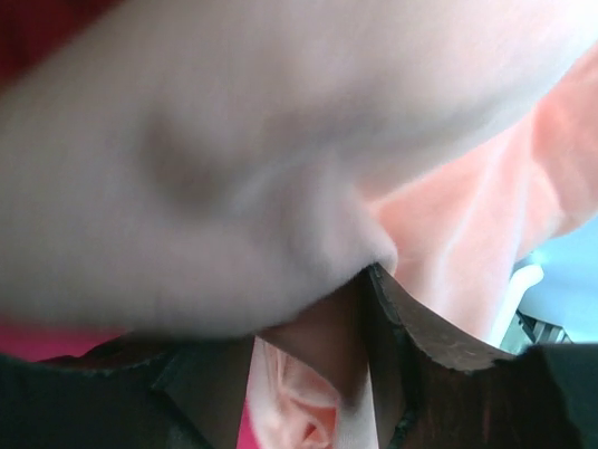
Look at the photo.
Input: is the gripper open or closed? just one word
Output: closed
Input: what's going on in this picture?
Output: a dark gripper is up close to some bunched pale pink fabric, with deeper red-pink material at the left and a light blue area at the right.
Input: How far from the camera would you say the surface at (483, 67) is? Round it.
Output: 0.10 m.
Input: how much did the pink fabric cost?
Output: can't tell the price from a photo.
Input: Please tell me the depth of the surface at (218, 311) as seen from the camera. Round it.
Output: 0.10 m.
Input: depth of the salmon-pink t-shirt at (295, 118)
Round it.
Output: 0.09 m.
